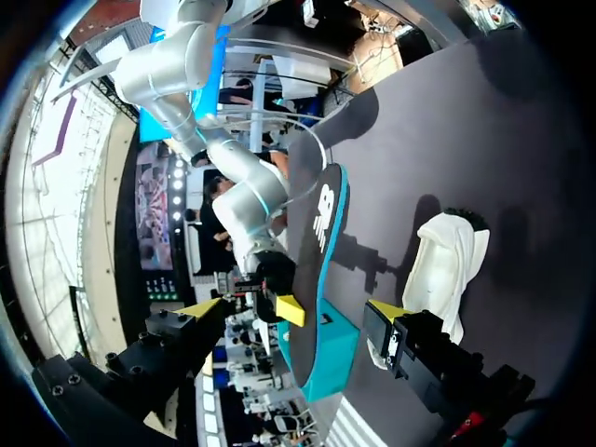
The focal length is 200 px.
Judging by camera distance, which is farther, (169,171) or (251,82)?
(169,171)

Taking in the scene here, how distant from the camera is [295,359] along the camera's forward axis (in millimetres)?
210

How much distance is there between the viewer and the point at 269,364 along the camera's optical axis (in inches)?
177.49

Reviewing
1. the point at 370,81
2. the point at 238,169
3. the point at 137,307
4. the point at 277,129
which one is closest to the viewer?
the point at 238,169

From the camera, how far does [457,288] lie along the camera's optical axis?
6.57 inches

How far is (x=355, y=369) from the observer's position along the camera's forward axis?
1.568 feet

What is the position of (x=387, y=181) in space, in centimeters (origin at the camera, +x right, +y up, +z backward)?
(19.6, 10.1, -38.2)

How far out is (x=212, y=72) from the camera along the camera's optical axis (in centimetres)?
99.8

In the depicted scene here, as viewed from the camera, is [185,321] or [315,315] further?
[315,315]

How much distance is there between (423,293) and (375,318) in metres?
0.23

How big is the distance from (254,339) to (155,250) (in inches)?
159.24

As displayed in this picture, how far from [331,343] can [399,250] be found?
290mm

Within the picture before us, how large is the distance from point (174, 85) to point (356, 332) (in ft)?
2.28

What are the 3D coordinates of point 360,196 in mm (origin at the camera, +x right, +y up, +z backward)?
(163, 81, -476)

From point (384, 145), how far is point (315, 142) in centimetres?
37.0

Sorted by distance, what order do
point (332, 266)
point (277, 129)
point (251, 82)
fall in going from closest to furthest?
point (332, 266), point (251, 82), point (277, 129)

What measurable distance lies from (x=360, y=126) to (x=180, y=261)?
6380 millimetres

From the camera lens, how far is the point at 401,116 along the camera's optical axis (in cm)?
31.2

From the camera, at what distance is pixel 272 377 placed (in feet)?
14.03

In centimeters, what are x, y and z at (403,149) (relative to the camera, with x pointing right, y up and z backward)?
(21.3, 15.6, -32.6)

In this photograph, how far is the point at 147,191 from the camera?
4.79 m

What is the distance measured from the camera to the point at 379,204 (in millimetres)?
413

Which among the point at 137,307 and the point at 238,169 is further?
the point at 137,307
